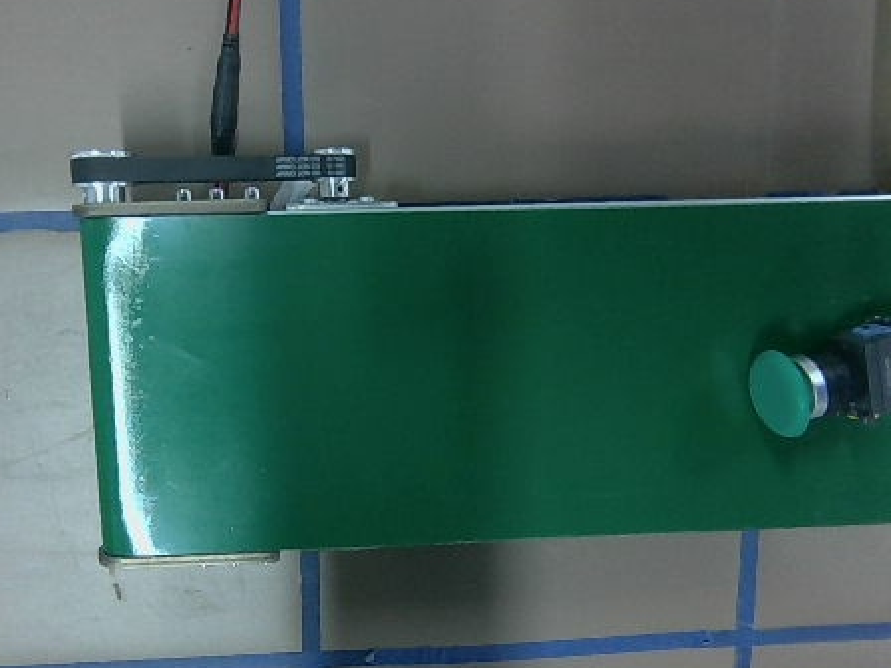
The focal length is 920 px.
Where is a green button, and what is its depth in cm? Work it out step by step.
Position in the image: (780, 388)
Endpoints: (756, 359), (807, 430)
Span in pixels = sqrt((807 - 756)^2 + (430 - 359)^2) = 87 px
True span: about 3.7 cm
Depth = focal length * true span / span in pixels = 920 * 3.7 / 87 = 39.1 cm
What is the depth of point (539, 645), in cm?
50.6
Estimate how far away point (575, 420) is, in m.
0.410
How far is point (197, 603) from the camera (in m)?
0.492
